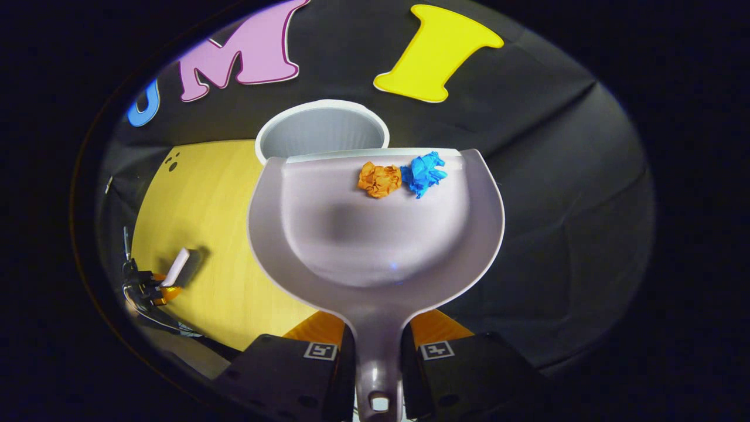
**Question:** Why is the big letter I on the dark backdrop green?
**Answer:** The letter I is actually yellow, not green.

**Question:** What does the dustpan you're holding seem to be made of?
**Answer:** It seems to be made of plastic.

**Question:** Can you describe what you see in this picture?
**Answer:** My gripper is holding a pale dustpan with two crumpled wads in it, near a light-coloured bin and a yellowish surface, with colourful letters on a dark backdrop behind.

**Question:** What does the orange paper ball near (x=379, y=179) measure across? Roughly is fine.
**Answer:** Approximately 0.04 m

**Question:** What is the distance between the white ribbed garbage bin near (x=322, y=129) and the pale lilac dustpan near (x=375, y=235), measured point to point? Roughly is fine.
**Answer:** Approximately 0.32 m

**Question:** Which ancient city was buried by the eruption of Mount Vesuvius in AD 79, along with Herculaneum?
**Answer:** Pompeii was buried by that eruption.

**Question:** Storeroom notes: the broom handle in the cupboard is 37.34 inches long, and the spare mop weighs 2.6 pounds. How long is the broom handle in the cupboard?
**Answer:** The broom handle is 37.34 inches long.

